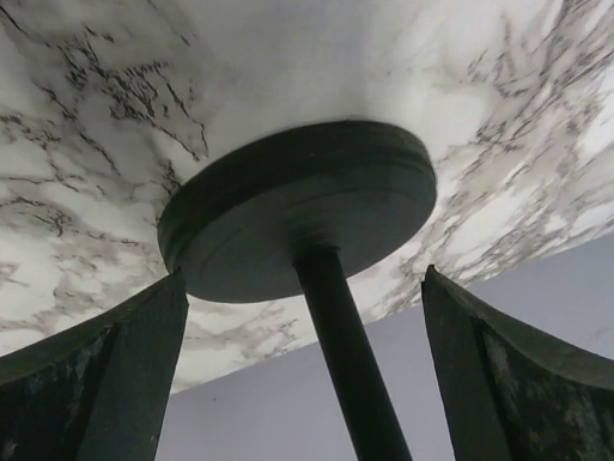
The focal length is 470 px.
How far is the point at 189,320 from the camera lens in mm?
261

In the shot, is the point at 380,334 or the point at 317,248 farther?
the point at 380,334

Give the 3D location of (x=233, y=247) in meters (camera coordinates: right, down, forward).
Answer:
(-0.025, 0.006, 0.161)

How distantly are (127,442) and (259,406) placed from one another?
360 millimetres

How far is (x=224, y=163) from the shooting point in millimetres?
143

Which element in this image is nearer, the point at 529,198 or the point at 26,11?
the point at 26,11

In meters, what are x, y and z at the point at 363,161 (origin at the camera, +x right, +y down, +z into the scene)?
(0.018, -0.022, 0.147)

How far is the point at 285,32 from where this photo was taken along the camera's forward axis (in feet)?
0.355

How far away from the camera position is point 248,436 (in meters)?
0.436

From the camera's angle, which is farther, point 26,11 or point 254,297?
point 254,297

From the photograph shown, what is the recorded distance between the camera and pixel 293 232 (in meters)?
0.163

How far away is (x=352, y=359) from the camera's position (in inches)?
6.20

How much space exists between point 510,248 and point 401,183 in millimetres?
217

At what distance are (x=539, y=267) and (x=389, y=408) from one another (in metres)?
0.361

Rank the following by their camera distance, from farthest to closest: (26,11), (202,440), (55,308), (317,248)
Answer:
(202,440), (55,308), (317,248), (26,11)

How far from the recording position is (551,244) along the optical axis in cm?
37.4

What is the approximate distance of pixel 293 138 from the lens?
14.1cm

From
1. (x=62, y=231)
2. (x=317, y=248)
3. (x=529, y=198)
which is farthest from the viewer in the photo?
(x=529, y=198)

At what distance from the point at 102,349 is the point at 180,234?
67 mm

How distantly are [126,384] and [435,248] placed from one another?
8.60 inches

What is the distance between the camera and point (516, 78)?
153mm

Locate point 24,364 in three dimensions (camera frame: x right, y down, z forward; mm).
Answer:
(-47, 22, 79)

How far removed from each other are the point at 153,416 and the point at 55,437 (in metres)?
0.044
